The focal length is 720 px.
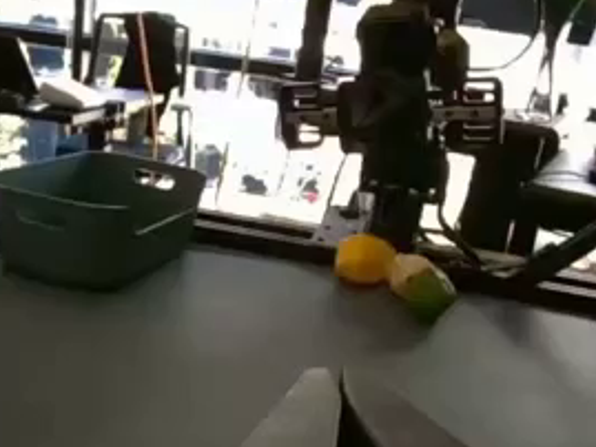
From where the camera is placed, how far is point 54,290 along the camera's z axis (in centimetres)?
59.7

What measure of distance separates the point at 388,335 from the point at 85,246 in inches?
10.40

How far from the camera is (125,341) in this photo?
0.526 m

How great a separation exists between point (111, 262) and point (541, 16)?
0.717 meters

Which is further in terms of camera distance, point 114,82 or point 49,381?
point 114,82

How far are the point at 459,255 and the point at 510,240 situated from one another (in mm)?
309

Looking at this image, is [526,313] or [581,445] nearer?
[581,445]

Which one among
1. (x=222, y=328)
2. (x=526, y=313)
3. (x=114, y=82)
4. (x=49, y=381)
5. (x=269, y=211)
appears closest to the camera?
(x=49, y=381)

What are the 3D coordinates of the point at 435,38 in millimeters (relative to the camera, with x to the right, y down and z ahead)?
(111, -149, 600)

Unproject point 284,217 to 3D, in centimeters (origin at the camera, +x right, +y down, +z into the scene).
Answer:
(-1.7, -0.5, 84.0)

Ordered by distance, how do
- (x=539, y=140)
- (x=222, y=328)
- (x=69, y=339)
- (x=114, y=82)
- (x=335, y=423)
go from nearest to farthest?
1. (x=335, y=423)
2. (x=69, y=339)
3. (x=222, y=328)
4. (x=539, y=140)
5. (x=114, y=82)

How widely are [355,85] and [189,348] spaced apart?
248 mm

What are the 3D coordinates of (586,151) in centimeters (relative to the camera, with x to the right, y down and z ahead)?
(47.6, -11.7, 121.6)

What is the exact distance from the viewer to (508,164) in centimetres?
103.3

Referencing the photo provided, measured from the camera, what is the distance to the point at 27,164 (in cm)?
67.7

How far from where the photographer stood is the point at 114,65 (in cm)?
305.1

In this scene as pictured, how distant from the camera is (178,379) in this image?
481mm

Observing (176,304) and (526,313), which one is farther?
(526,313)

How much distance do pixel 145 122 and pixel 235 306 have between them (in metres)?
2.278

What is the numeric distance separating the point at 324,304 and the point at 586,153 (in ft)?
2.410

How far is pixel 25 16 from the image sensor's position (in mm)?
3201

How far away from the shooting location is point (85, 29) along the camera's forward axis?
3195 mm

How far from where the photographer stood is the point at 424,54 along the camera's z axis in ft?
1.950
